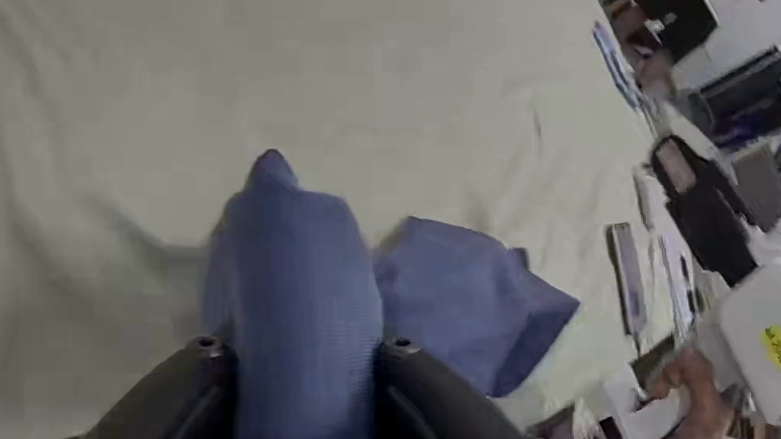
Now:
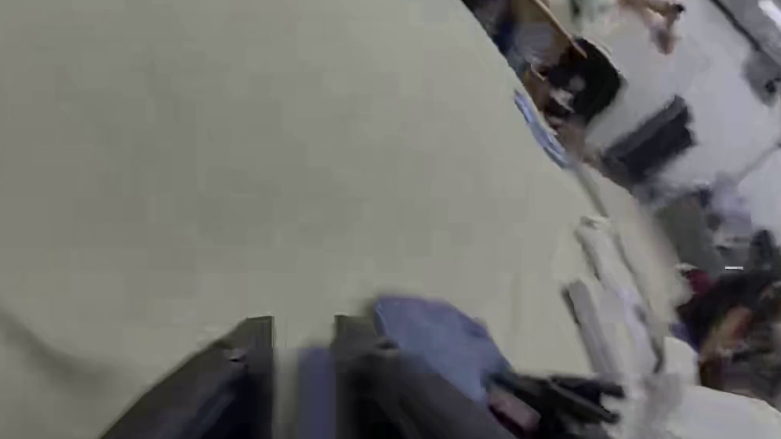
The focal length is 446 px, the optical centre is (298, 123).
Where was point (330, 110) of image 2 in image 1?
[400, 40]
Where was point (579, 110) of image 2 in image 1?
[667, 45]
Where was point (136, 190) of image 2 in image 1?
[222, 115]
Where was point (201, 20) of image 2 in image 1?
out of view
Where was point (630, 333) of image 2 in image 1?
[670, 283]
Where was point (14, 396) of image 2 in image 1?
[122, 277]
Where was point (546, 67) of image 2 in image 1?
out of view
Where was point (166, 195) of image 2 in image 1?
[247, 119]
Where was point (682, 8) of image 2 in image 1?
out of view
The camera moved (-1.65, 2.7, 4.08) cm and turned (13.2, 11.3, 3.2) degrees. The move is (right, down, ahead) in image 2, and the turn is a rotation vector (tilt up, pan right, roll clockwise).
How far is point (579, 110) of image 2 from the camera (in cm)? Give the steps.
Match in image 1: (667, 45)
Lens distortion: too large to triangulate
Depth by eye: about 236.7 cm
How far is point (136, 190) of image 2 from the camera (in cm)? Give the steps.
Match in image 1: (222, 115)
Lens distortion: too large to triangulate
Depth by eye: about 21.8 cm
